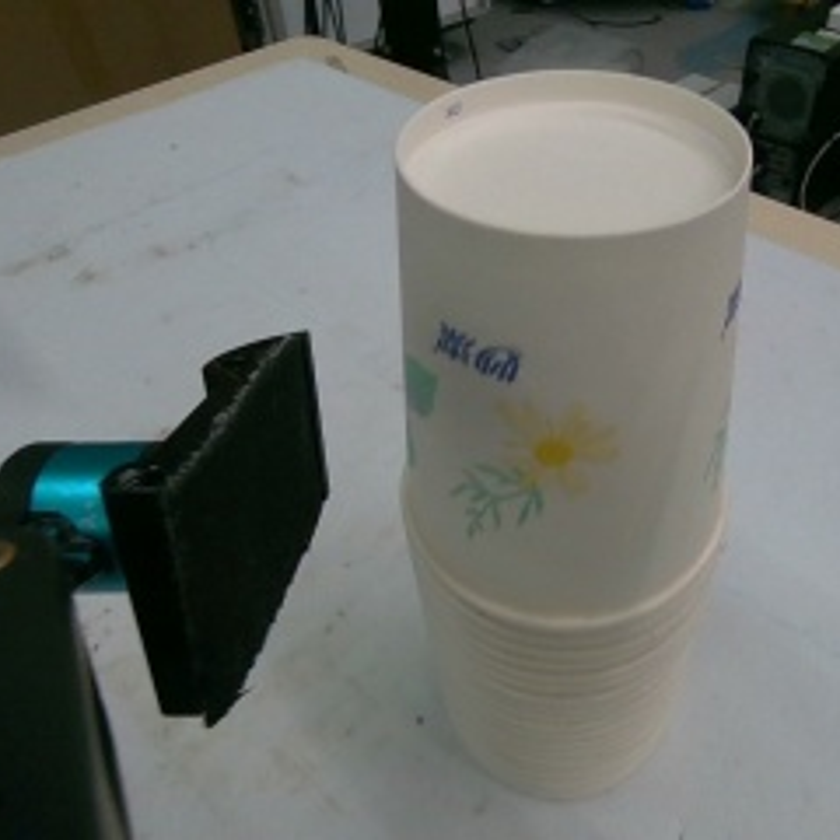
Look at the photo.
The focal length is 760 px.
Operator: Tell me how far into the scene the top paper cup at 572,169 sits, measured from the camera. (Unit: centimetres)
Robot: The depth is 11.3 cm.
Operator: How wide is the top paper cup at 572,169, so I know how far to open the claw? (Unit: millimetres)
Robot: That'd be about 52 mm.
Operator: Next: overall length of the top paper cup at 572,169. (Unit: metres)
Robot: Around 0.098 m long.
